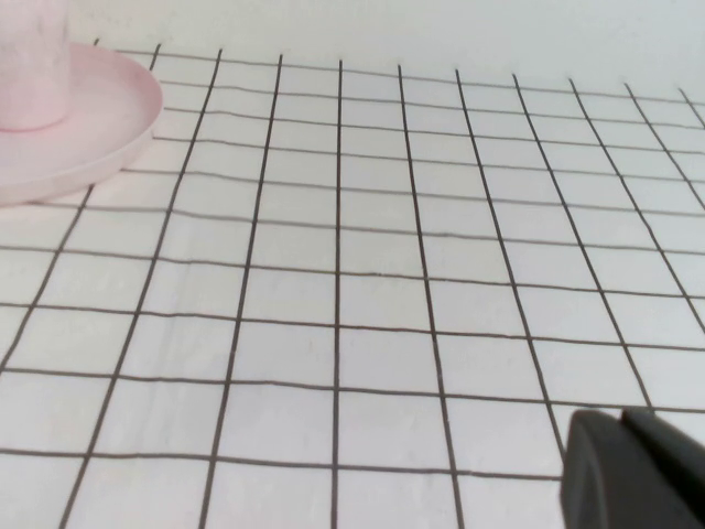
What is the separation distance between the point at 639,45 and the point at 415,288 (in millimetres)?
378

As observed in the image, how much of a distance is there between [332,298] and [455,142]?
0.681 ft

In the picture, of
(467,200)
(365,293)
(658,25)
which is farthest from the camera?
(658,25)

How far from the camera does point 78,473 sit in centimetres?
27.9

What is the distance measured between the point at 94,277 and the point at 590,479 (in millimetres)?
319

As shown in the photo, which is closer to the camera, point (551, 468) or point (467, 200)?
point (551, 468)

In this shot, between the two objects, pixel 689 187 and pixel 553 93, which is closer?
pixel 689 187

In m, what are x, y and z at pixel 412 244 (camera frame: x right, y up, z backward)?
(0.044, 0.018, -0.423)

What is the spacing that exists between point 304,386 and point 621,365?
0.572ft

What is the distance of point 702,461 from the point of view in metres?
0.09

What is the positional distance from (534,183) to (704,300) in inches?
5.49

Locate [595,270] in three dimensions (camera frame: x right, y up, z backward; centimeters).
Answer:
(15.9, 0.1, -42.4)

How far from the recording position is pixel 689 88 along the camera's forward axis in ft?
2.09

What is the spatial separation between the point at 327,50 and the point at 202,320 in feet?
1.10

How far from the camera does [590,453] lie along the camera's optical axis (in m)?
0.10

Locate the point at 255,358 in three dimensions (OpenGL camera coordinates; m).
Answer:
(-0.045, -0.044, -0.336)

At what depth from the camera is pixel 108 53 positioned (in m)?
0.51

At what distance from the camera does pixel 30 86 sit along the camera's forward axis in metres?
0.43

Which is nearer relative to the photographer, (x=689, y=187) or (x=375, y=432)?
(x=375, y=432)

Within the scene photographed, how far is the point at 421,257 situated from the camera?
41.3cm

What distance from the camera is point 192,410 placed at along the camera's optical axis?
309 millimetres

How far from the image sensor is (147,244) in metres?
0.39

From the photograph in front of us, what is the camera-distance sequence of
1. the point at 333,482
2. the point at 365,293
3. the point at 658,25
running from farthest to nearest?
the point at 658,25
the point at 365,293
the point at 333,482
